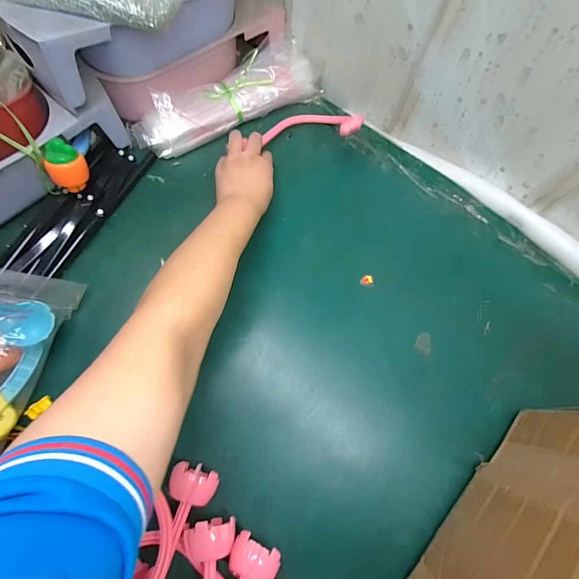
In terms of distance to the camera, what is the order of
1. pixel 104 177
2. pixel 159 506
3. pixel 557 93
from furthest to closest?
1. pixel 104 177
2. pixel 557 93
3. pixel 159 506

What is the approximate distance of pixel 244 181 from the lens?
0.426m

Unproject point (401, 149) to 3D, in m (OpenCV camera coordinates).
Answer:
(0.171, -0.213, 0.522)

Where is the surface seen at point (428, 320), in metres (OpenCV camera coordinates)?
(0.182, 0.040, 0.447)

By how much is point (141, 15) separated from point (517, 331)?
57.2cm

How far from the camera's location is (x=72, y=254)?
0.455 metres

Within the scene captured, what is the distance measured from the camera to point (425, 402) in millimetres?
418

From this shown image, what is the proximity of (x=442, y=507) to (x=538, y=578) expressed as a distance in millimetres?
150

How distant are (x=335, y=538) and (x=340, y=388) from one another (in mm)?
154

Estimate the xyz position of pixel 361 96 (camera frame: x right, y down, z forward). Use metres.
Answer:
(0.115, -0.306, 0.543)

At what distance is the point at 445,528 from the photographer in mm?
356

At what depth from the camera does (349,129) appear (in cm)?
43.3

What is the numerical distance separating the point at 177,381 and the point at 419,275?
35.0 centimetres

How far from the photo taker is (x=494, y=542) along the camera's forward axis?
285mm

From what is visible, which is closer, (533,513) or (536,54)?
(533,513)

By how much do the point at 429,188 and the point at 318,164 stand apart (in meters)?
0.169

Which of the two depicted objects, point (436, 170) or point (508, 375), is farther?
point (436, 170)

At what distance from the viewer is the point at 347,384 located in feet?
1.389

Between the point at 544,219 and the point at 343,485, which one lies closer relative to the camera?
the point at 343,485

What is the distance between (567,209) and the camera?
45.1cm

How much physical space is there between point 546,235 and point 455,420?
283 millimetres

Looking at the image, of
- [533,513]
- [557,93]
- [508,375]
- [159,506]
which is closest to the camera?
[533,513]

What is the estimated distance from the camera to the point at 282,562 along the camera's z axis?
13.84 inches
